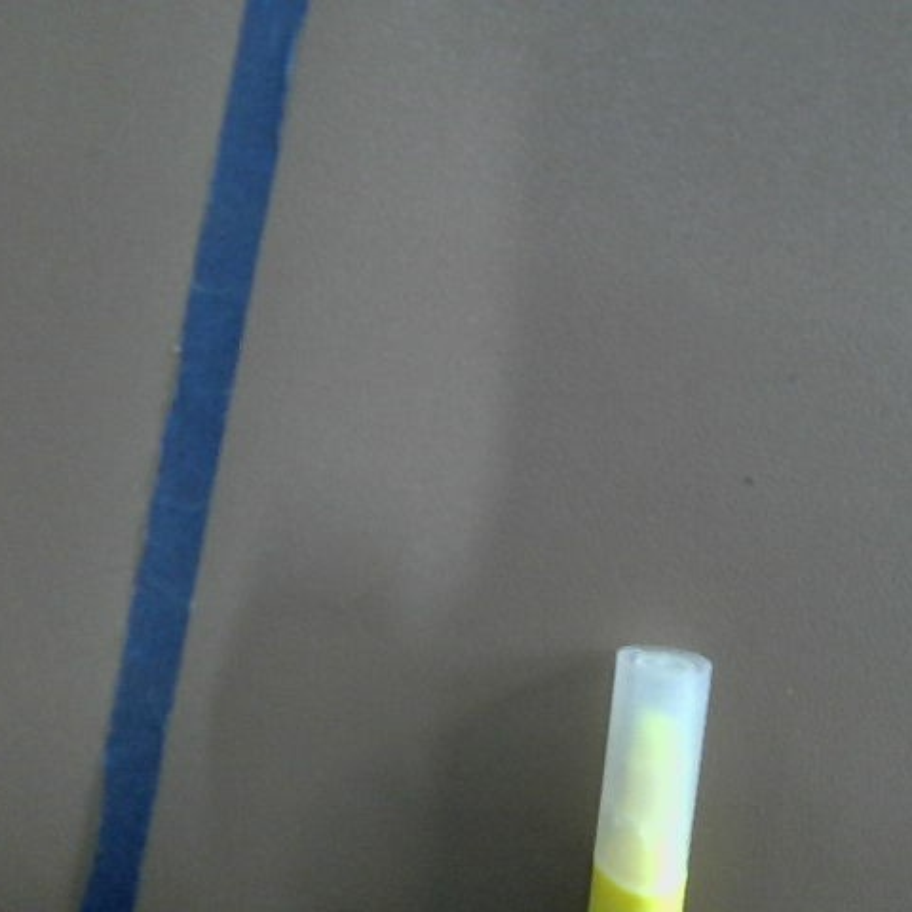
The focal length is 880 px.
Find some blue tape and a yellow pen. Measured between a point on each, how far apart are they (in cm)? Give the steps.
Blue tape: pixel (240, 190), depth ≈ 14.6 cm
Yellow pen: pixel (662, 684), depth ≈ 14.3 cm
Gap across the image ≈ 10.7 cm
Depth gap = 14.6 - 14.3 = 0.3 cm
Straight-line distance = √(gap across the image² + depth gap²) = √(10.7² + 0.3²) = 10.7 cm
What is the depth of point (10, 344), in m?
0.15
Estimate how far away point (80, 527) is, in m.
0.15
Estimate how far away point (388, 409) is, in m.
0.15
